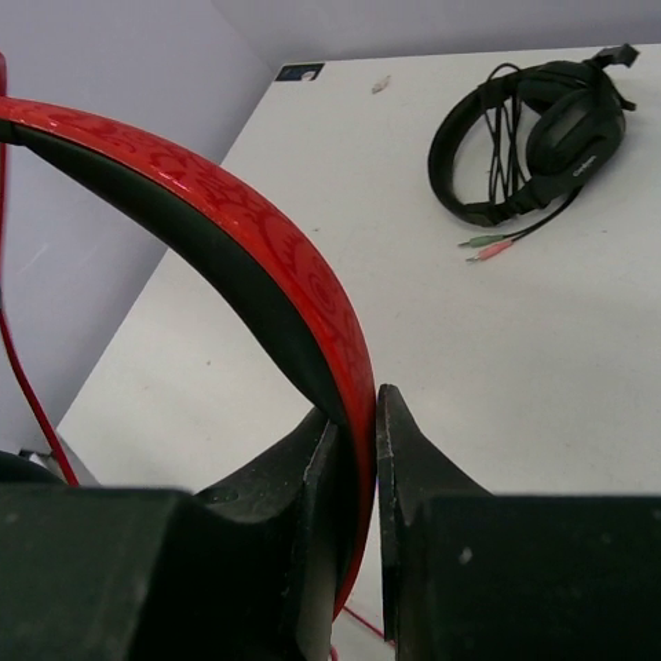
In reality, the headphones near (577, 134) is eight inches wide.
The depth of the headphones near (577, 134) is eighteen inches.
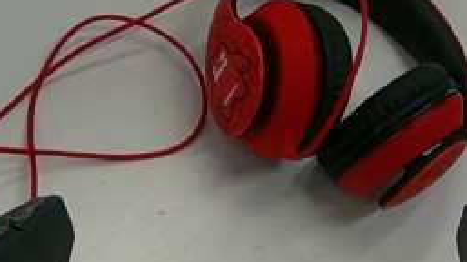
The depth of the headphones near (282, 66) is fourteen inches.
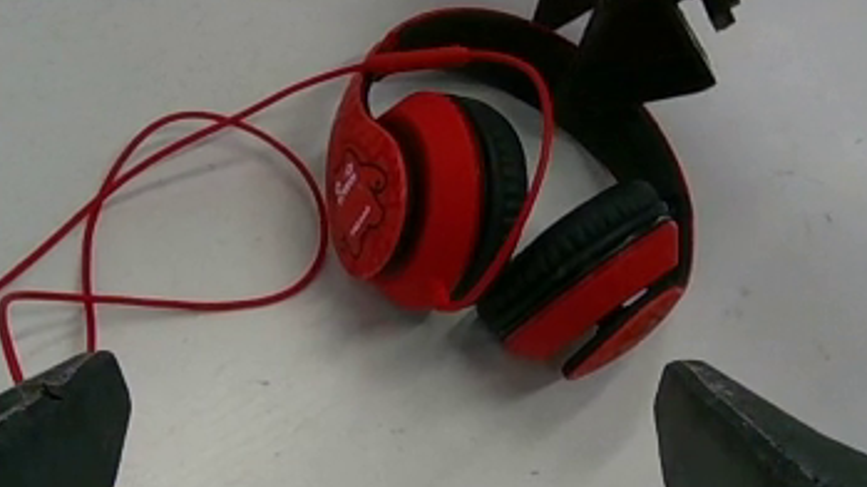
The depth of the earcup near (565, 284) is fifteen inches.
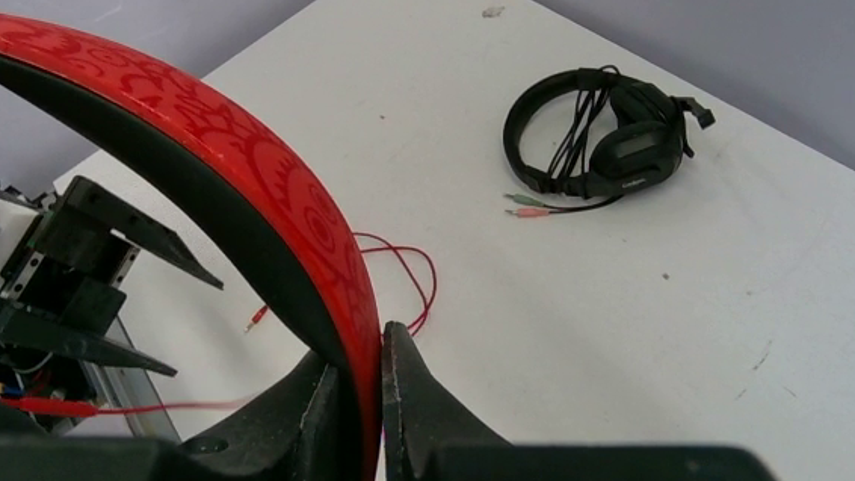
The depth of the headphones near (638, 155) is twenty-three inches.
